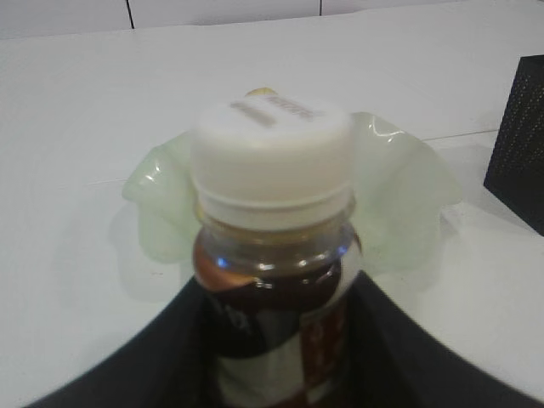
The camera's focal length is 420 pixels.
Operator: Gripper needs to go left or right to reach the plate located at column 399, row 212?
Robot: To center on the plate located at column 399, row 212, the arm must translate right.
Operator: Where does the bottle located at column 272, row 246 sit laterally compared with the fingertips?
Robot: The lateral shift required before the jaws line up with the bottle located at column 272, row 246 is 2 mm left.
Operator: How much more must the gripper move forward for its fingers to be level with the plate located at column 399, row 212?
Robot: The gripper's remaining advance to be level with the plate located at column 399, row 212 is 169 mm.
Operator: So how far away from us is the bottle located at column 272, row 246 in this picture?
Robot: In this image, the depth of the bottle located at column 272, row 246 is roughly 90 mm.
